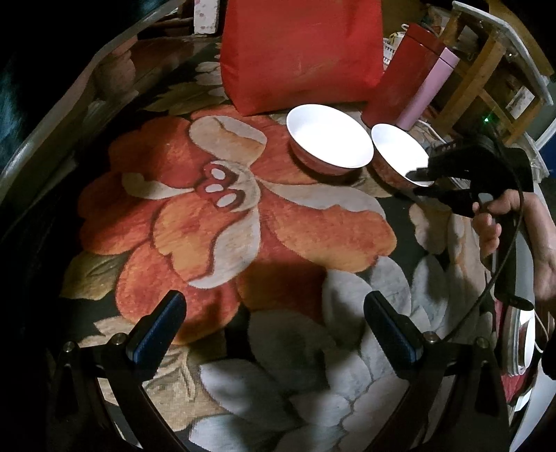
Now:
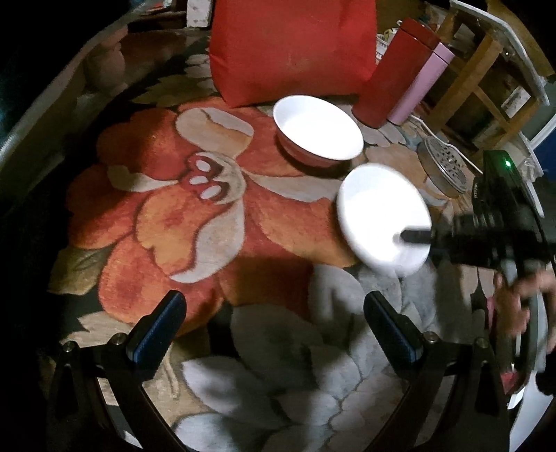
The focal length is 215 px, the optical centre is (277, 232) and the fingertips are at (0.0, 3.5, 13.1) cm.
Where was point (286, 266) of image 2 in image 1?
[300, 272]
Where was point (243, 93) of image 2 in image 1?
[254, 101]
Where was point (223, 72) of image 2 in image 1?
[234, 80]
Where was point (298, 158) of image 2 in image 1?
[311, 166]
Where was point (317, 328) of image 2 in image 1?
[329, 331]
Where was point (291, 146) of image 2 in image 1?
[304, 154]
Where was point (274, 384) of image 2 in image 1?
[287, 385]
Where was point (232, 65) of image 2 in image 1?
[243, 73]
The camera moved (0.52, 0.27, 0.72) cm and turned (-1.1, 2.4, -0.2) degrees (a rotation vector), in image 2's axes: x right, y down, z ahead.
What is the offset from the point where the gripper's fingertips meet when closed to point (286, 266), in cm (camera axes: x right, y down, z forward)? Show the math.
Same point in image 1: (300, 272)
Lens distortion: small
Without the rotation = (300, 272) rotated by (1.1, -2.4, 0.2) degrees = (291, 268)
Shift in x = 291 − 286 = 5 px, too small to triangulate
Depth by eye ≈ 19.9 cm
Right of the camera = (x − centre x) × depth / focal length = (286 − 277) × 19.9 / 215 = 0.8 cm
Down from the camera = (y − centre y) × depth / focal length = (266 − 232) × 19.9 / 215 = 3.1 cm
Offset = (right, down, depth) − fingertips = (0.8, 3.1, 19.9) − (0.0, 3.5, 13.1) = (0.8, -0.4, 6.8) cm
Is that point where the fingertips would close? no
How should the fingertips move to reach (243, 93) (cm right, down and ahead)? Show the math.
Same point in image 1: (254, 101)
Lens distortion: too large to triangulate
Depth by eye ≈ 25.0 cm
Right of the camera ≈ -4.7 cm
Down from the camera ≈ -19.3 cm
Offset = (right, down, depth) − fingertips = (-4.7, -19.3, 25.0) − (0.0, 3.5, 13.1) = (-4.7, -22.8, 11.9) cm
Is that point where the fingertips would close? no
